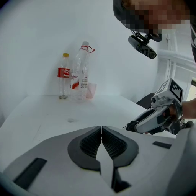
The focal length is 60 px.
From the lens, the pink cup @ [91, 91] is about thirty-eight centimetres away.
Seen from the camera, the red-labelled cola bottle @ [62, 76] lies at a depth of twenty-six centimetres.
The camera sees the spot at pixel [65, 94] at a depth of thirty-two centimetres.
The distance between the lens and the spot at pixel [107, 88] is forty-seven centimetres.
